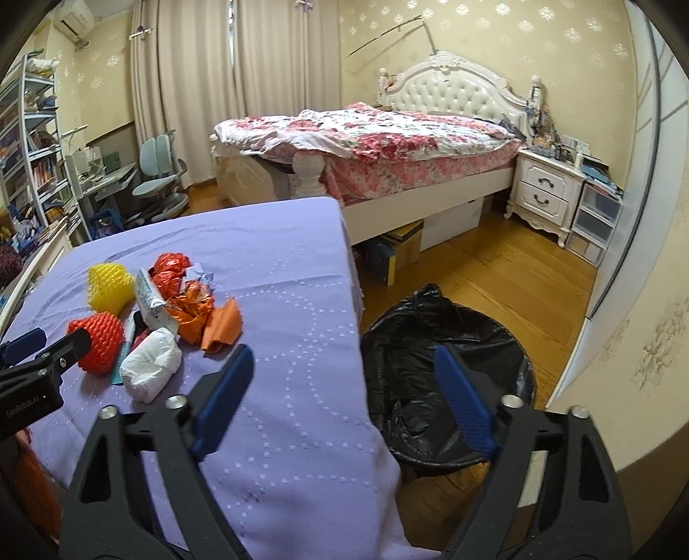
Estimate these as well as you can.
Prompt: Range to the white nightstand?
Response: 133.8cm

Prompt: What's the depth of the black-lined bin in this frame?
Response: 40.2cm

Prompt: Tell me if the spot at pixel [215, 115] is nearer to the camera than 100cm. Answer yes or no.
Response: No

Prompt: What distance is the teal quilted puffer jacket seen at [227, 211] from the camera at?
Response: I can't find the teal quilted puffer jacket in this picture.

Prompt: Check whether the camera can see a bed. Answer yes or no.
Response: Yes

